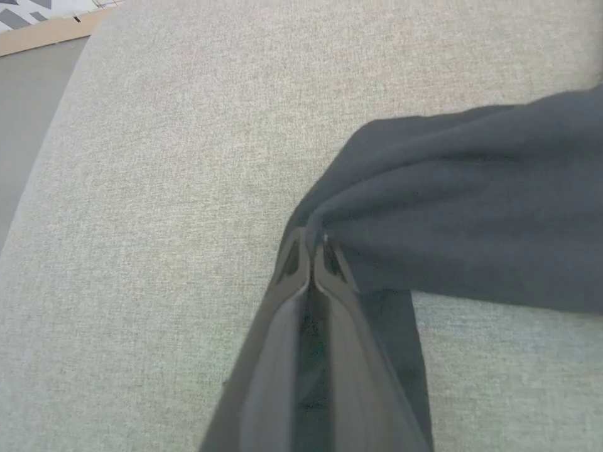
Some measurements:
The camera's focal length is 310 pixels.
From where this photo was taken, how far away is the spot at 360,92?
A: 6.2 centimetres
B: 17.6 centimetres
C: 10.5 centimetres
B
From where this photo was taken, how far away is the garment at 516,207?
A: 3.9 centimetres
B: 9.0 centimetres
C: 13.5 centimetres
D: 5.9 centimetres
C
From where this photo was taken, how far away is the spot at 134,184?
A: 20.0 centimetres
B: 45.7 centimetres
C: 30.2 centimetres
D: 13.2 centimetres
A
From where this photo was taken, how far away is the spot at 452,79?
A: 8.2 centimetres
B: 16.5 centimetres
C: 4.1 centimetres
B
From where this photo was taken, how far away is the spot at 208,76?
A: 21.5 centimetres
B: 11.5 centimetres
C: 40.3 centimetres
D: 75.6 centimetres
A
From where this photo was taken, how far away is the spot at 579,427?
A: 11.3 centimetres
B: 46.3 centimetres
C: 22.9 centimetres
A
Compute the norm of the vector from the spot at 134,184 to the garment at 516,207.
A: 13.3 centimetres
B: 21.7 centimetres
B
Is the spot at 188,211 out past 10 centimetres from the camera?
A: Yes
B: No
A
